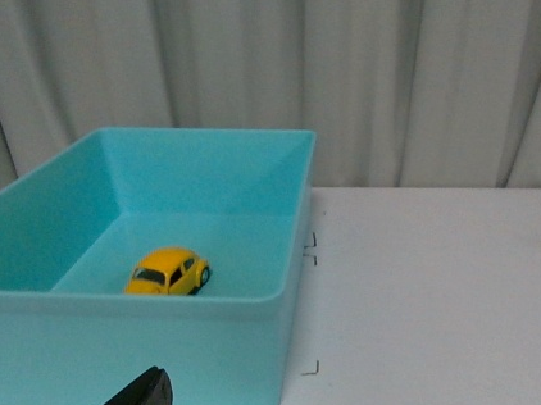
The side-to-side move that centers the gripper on the small yellow beetle toy car at <167, 271> is 13.2 centimetres to the left.
The approach-axis offset between the TCP and the small yellow beetle toy car at <167, 271> is 27.3 centimetres.
